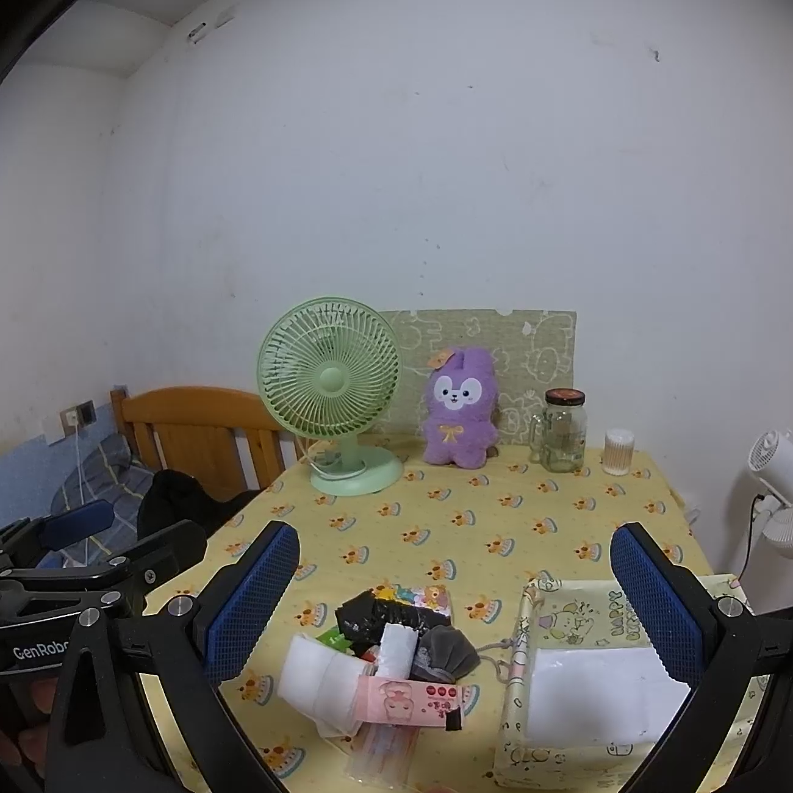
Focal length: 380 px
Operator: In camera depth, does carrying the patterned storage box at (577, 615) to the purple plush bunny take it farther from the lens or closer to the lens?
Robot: farther
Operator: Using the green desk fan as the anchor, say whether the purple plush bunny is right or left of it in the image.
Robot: right
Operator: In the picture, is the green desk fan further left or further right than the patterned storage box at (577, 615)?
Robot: left
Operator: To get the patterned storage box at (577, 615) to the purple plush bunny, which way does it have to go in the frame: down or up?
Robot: up
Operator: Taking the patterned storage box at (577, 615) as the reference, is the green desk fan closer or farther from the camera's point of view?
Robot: farther
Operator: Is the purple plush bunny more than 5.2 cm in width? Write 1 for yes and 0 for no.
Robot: 1
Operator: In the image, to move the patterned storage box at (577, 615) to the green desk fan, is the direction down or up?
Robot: up
